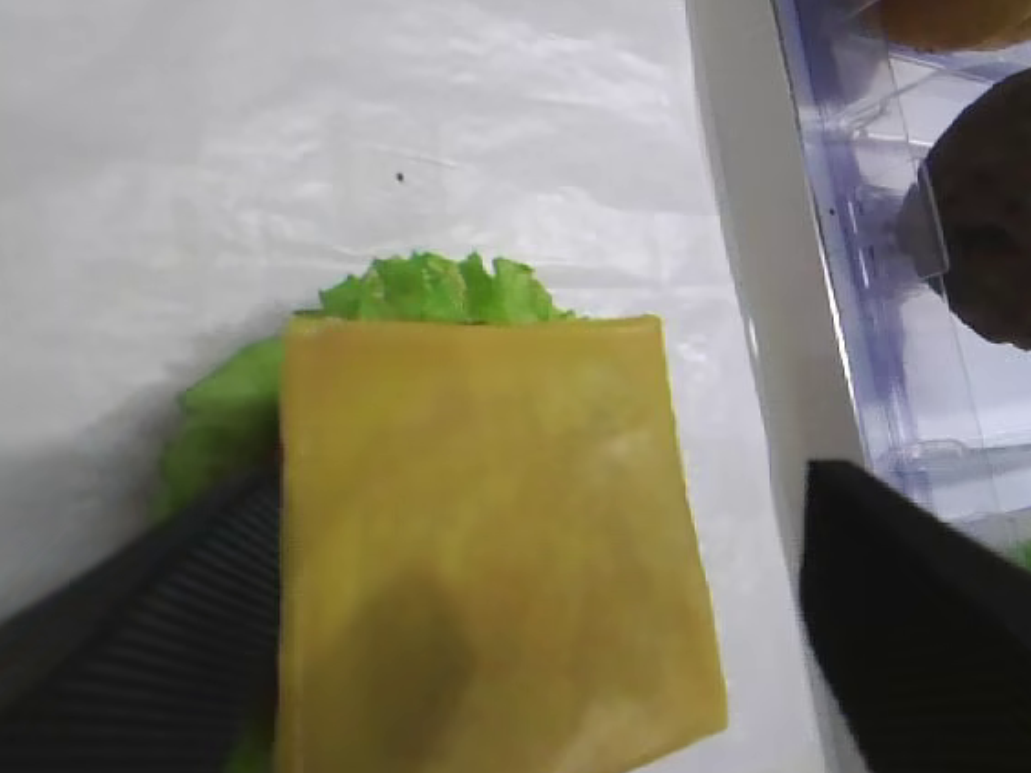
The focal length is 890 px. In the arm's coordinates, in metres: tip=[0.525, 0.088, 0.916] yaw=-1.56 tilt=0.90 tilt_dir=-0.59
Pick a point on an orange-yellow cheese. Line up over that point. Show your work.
Orange-yellow cheese: at (483, 543)
Where the gripper would land: (423, 546)
Offset right in the image ≈ 0.011 m
Offset up in the image ≈ 0.001 m
Image right, in the arm's axes = (cos(yaw), sin(yaw)) = (cos(-1.56), sin(-1.56)) = (0.011, -1.000)
Image up, in the arm's axes = (-sin(yaw), cos(yaw)) = (1.000, 0.011)
Move = offset right · image right + offset up · image up = 0.011 · (0.011, -1.000) + 0.001 · (1.000, 0.011) = (0.001, -0.011) m
Goal = tip + move = (0.525, 0.088) + (0.001, -0.011) = (0.526, 0.077) m
Distance to move = √(0.001² + (-0.011)²) = 0.011 m
Already lined up (within 0.02 m)? 0.011 < 0.02, so yes
